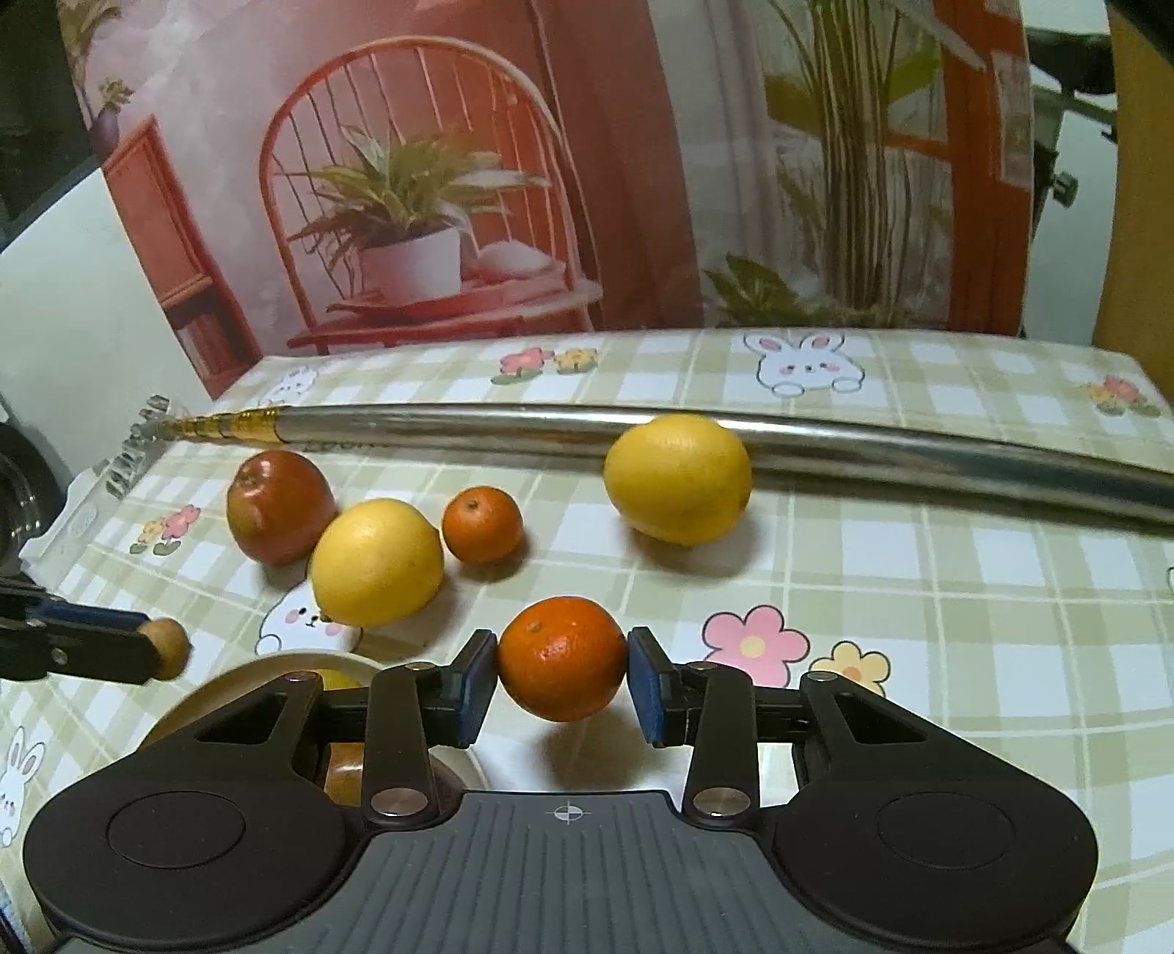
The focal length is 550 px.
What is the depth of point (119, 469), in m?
0.512
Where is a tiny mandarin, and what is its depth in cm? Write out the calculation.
Position in the image: (564, 650)
Edges: (518, 704), (608, 614)
Span in the image = sqrt((608 - 518)^2 + (704 - 614)^2) = 127 px
Actual span: about 3.2 cm
Depth = focal length * actual span / span in the image = 550 * 3.2 / 127 = 13.9 cm
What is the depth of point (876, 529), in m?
0.216
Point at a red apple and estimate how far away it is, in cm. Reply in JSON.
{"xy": [279, 505], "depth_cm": 26.6}
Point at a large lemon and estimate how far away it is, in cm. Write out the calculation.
Position in the image: (679, 478)
Edges: (614, 444), (744, 509)
Span in the image = sqrt((744 - 614)^2 + (509 - 444)^2) = 145 px
Actual span: about 6.0 cm
Depth = focal length * actual span / span in the image = 550 * 6.0 / 145 = 22.8 cm
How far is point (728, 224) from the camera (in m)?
0.487
